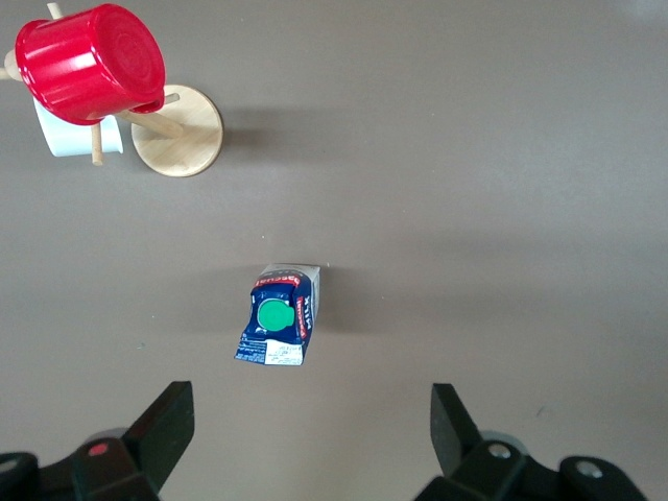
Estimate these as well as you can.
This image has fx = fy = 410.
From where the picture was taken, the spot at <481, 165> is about five hundred seventy-five millimetres away.
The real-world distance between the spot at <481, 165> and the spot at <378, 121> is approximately one hundred sixty millimetres.
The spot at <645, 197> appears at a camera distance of five hundred eighty-one millimetres.
